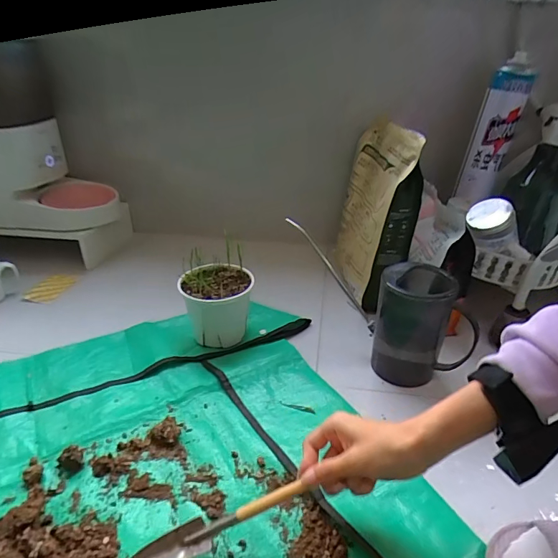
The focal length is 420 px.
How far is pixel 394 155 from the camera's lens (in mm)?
689

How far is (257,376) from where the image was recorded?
0.605 metres

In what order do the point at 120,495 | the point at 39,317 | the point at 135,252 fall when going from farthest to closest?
the point at 135,252 → the point at 39,317 → the point at 120,495

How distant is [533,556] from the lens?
1.224 ft

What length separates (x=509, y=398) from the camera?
0.353 meters

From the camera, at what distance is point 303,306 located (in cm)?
81.4

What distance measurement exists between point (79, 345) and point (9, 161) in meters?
0.405

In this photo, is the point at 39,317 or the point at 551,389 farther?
the point at 39,317

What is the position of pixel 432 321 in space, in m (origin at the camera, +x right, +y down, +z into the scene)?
(0.204, 0.057, 0.558)

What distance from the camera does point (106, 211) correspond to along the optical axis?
2.901 feet

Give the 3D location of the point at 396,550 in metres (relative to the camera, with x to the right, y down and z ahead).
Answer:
(0.109, 0.251, 0.387)

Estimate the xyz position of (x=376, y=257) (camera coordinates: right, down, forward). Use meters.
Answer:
(0.161, -0.035, 0.696)

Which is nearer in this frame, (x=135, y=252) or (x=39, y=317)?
(x=39, y=317)

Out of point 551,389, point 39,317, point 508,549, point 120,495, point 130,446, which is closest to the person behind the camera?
point 551,389

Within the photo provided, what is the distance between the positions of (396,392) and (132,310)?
0.521 m

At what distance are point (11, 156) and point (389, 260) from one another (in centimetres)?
72.2

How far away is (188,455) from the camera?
0.494 m

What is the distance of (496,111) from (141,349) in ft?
2.220

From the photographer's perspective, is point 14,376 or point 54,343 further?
point 54,343

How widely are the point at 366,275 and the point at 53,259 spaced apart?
0.679 metres

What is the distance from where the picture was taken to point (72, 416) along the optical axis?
21.11 inches

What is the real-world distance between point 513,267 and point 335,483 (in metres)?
0.467

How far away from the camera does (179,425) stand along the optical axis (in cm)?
52.8
